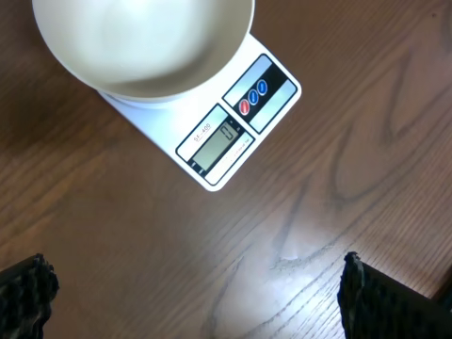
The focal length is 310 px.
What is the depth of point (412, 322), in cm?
6.8
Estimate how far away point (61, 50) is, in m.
0.232
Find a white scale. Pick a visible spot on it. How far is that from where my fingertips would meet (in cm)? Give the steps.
Where the fingertips would meet: pixel (196, 277), depth ≈ 9.5 cm
White scale: pixel (209, 127), depth ≈ 31.3 cm
Forward = object depth − fingertip depth = 31.3 − 9.5 = 21.8 cm
Right of the fingertips ≈ 1.1 cm
Down from the fingertips ≈ -7.7 cm
Distance = √(forward² + right² + down²) = √(21.8² + 1.1² + (-7.7)²) = 23.1 cm
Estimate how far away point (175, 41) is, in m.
0.292
